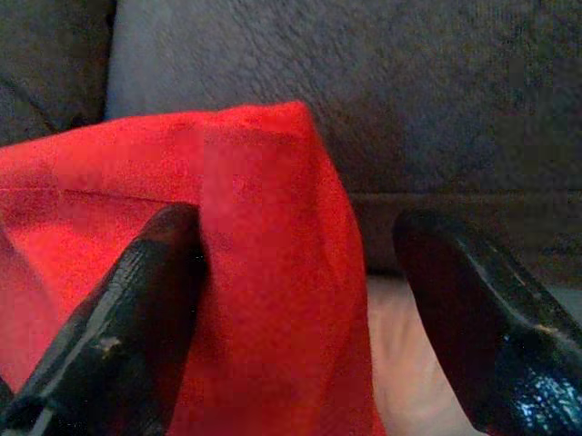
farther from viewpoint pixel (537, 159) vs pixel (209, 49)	Pixel (209, 49).
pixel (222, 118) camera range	7.7 centimetres.
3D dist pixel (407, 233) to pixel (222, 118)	5.2 centimetres.
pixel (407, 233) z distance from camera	9.1 centimetres.
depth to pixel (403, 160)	11.3 centimetres.
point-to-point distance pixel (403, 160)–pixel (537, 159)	3.5 centimetres.
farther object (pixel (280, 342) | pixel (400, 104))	Pixel (400, 104).
